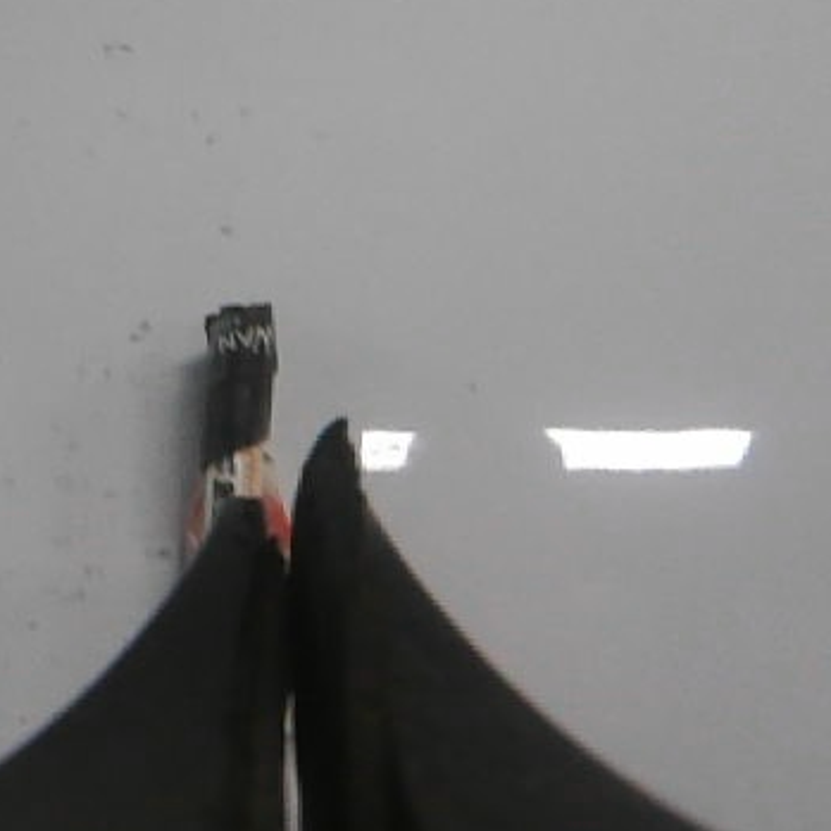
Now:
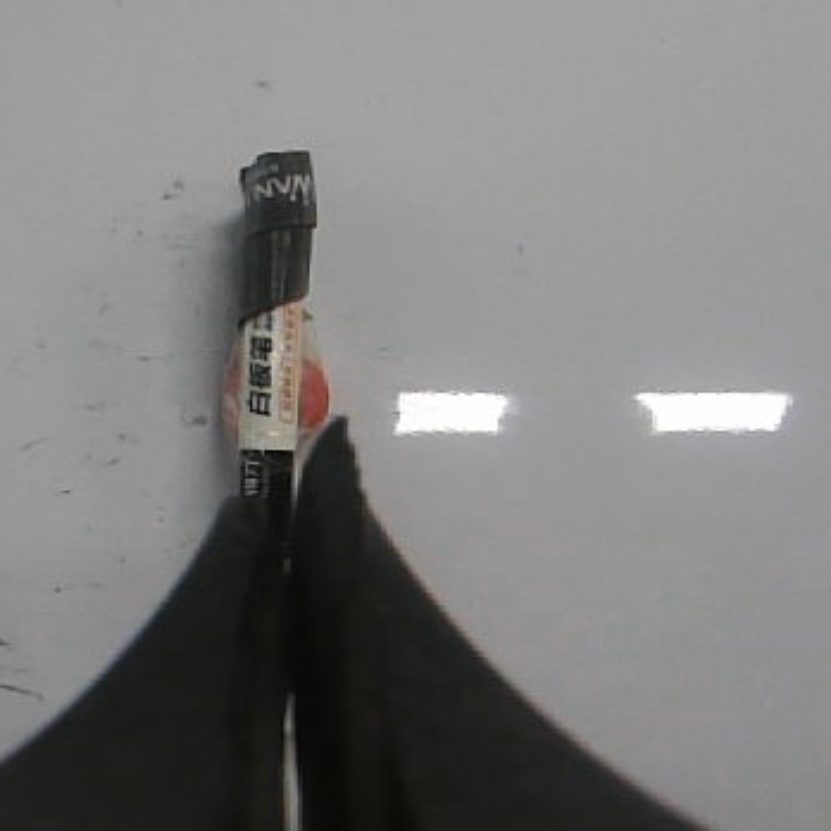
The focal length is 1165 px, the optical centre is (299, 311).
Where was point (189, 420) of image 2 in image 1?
[153, 553]
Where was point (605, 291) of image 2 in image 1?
[550, 429]
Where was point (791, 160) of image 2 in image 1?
[724, 303]
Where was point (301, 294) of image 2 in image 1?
[262, 437]
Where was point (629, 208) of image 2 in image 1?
[572, 348]
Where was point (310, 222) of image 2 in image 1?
[271, 370]
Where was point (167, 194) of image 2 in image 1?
[134, 334]
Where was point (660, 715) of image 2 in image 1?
out of view
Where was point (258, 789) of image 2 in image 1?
on the gripper
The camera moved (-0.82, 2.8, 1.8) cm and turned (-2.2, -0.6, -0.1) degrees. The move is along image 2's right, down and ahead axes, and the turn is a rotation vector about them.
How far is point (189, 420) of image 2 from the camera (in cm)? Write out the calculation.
Match in image 1: (153, 553)
Lens distortion: small
Without the rotation = (153, 553) rotated by (2.2, 0.6, 0.1) degrees = (166, 506)
Disparity in y = 506 - 420 = 86 px
Pixels from centre = 506 - 311 = 195 px
Depth = (focal length * move down - pixels from centre * move ahead) / disparity = (1165 * 2.8 - 195 * 1.8) / 86 = (3262 - 351) / 86 = 2911 / 86 = 33.8 cm
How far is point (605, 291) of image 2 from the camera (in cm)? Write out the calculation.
Match in image 1: (550, 429)
Lens distortion: small
Without the rotation = (550, 429) rotated by (2.2, 0.6, 0.1) degrees = (562, 385)
Disparity in y = 385 - 291 = 94 px
Pixels from centre = 385 - 311 = 74 px
Depth = (focal length * move down - pixels from centre * move ahead) / disparity = (1165 * 2.8 - 74 * 1.8) / 94 = (3262 - 133.2) / 94 = 3128.8 / 94 = 33.3 cm
